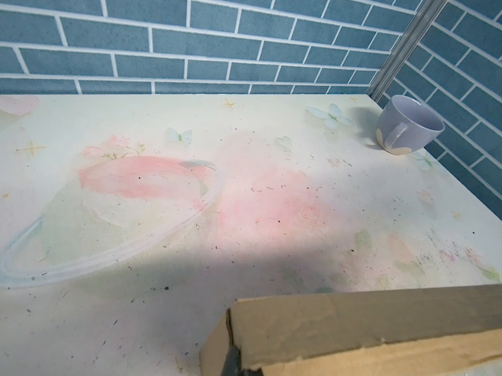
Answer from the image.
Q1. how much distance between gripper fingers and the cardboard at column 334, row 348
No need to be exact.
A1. Around 4 cm

